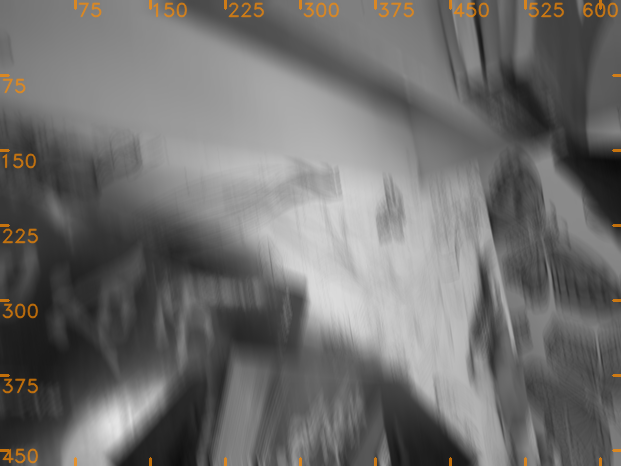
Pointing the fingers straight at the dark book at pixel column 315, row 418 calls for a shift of 1 inch right and 3 inches down.
